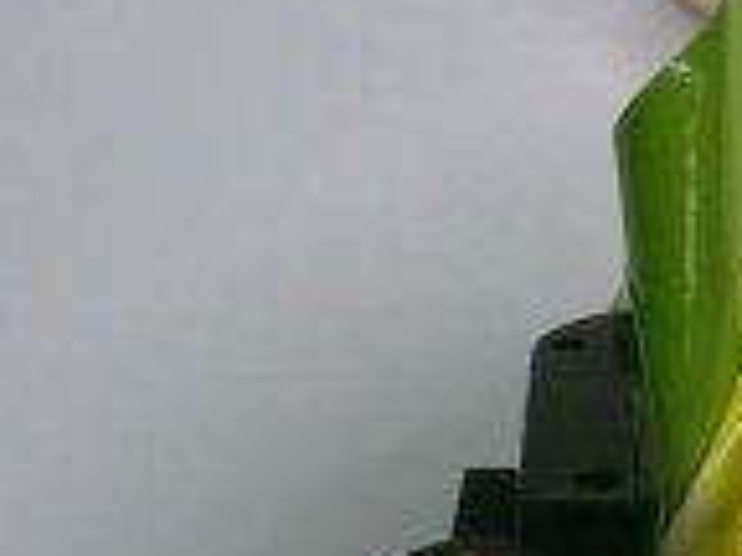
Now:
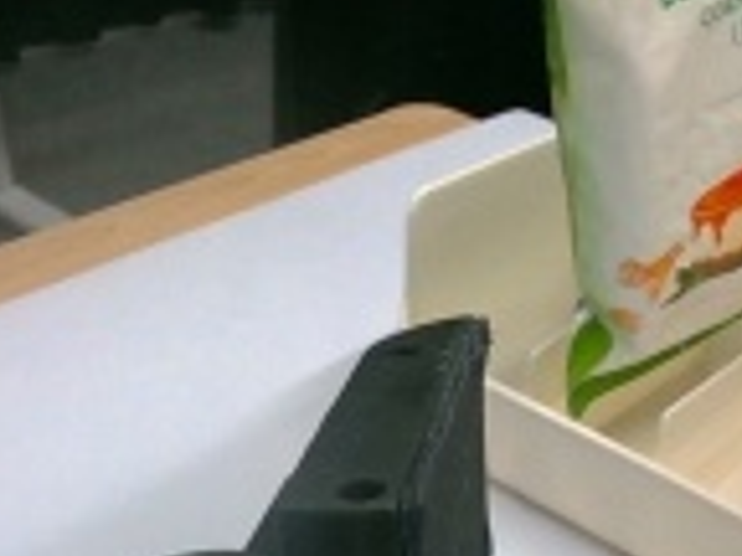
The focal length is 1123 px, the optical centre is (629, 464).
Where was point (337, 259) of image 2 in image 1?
out of view
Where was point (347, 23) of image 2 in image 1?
out of view
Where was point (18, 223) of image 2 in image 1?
out of view
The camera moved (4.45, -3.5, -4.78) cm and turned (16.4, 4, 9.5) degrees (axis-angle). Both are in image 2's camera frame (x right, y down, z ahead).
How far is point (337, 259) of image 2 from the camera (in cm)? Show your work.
In image 1: out of view, so can't triangulate
Depth by eye ≈ 52.8 cm
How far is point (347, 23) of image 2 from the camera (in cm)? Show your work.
In image 1: out of view, so can't triangulate
Depth by eye ≈ 147.3 cm
